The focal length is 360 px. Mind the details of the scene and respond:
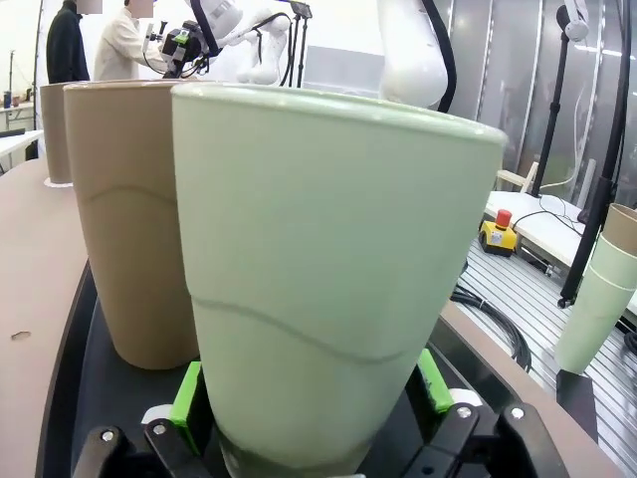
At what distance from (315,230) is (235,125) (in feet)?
0.073

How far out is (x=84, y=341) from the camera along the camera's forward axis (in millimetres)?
194

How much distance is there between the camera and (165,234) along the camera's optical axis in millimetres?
148

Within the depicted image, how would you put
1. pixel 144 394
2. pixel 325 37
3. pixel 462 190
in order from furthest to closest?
1. pixel 325 37
2. pixel 144 394
3. pixel 462 190

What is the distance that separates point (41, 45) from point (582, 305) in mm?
3573

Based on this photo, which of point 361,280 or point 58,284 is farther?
point 58,284

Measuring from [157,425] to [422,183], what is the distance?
0.313 feet

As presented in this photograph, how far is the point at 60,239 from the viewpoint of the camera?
1.100 ft

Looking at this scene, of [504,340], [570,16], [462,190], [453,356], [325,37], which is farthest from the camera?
[325,37]

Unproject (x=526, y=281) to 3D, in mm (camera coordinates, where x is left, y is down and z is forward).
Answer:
(-461, 74, 686)

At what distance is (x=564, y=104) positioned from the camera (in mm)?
2013

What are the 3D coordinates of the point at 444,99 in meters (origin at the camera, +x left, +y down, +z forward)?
(-0.244, -0.273, 0.600)

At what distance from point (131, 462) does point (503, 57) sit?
3.310 m

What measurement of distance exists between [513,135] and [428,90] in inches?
97.94

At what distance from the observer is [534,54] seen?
7.073 ft

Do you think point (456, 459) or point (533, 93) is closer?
point (456, 459)

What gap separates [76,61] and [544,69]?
3.066 m

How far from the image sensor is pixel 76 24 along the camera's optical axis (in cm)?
125.3

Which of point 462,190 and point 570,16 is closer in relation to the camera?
point 462,190

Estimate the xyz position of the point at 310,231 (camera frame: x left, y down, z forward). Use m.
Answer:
(0.000, -0.003, 0.062)

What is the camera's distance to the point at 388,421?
0.176 m

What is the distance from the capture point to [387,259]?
0.066 m

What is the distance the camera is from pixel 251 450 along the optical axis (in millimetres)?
103
